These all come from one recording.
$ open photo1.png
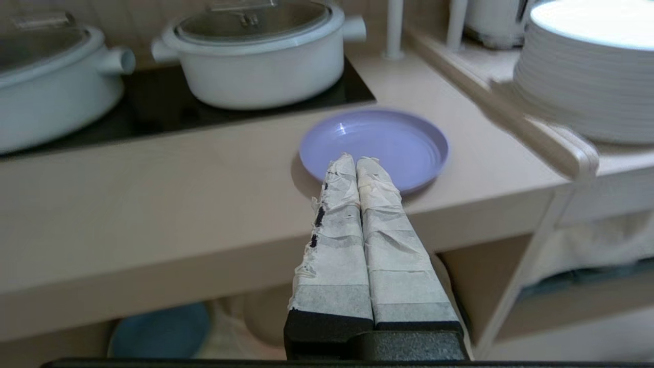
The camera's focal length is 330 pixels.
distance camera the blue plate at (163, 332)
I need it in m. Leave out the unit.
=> 0.725
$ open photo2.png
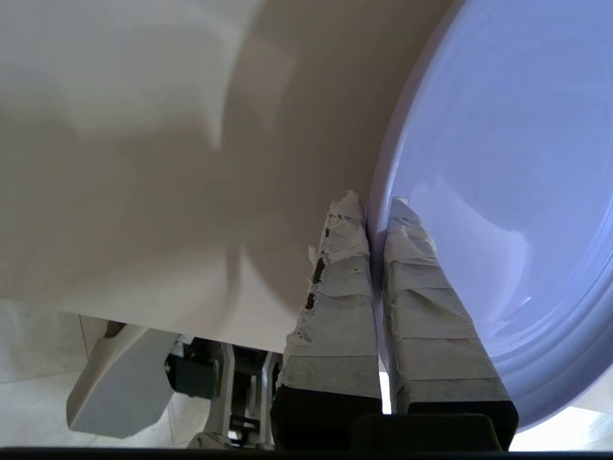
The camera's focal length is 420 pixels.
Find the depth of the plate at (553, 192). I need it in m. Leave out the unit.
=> 0.182
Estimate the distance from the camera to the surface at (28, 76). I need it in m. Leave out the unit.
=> 0.115
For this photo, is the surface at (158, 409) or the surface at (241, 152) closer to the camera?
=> surface at (241, 152)
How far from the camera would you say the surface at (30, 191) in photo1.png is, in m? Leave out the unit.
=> 0.453
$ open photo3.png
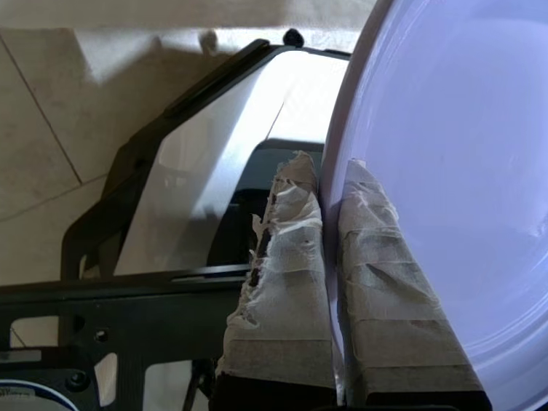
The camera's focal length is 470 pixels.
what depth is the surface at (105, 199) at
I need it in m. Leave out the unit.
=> 0.450
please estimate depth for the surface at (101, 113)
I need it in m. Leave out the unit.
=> 0.616
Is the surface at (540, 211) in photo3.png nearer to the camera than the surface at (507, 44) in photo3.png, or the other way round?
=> surface at (507, 44) in photo3.png
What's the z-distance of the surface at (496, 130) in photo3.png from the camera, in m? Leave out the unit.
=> 0.172
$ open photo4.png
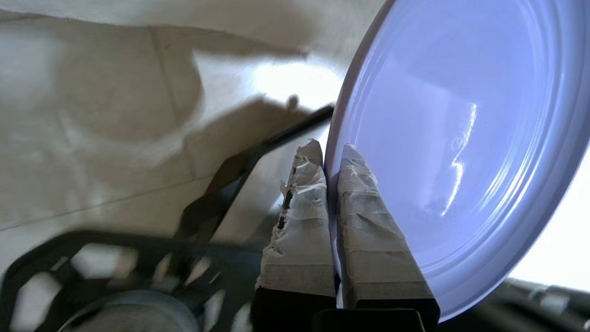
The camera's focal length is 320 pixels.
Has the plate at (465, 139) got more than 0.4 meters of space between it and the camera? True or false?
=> False.
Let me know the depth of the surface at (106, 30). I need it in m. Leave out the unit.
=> 0.535
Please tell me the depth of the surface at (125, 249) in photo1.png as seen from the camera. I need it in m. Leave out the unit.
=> 0.358
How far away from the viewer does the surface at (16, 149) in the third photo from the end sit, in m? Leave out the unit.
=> 0.120
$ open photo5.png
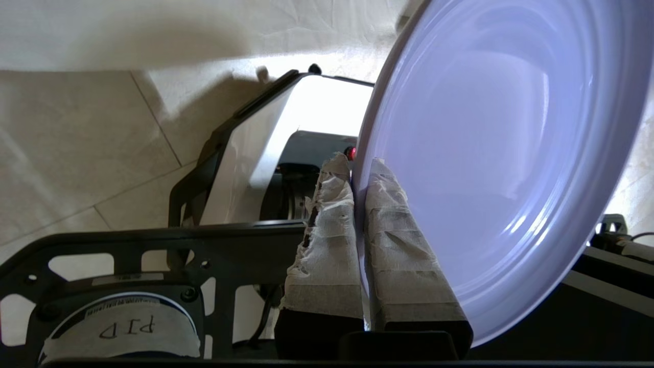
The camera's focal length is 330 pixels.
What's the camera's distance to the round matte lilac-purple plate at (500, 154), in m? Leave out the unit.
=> 0.180
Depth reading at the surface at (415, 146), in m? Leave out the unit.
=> 0.156
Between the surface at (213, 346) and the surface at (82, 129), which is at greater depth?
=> surface at (82, 129)
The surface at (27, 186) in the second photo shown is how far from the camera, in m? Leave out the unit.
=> 0.124
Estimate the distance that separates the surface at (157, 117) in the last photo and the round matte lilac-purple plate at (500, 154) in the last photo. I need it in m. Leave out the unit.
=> 0.638
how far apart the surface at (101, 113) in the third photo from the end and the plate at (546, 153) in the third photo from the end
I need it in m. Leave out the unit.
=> 0.553
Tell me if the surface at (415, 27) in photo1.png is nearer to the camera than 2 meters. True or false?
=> True.
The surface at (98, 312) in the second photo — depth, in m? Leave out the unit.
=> 0.144
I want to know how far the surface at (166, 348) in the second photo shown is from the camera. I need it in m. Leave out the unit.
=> 0.894
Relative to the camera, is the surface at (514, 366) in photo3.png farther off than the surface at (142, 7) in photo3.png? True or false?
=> False.
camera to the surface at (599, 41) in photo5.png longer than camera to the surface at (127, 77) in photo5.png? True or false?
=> False.
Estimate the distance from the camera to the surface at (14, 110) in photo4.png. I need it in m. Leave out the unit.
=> 0.523
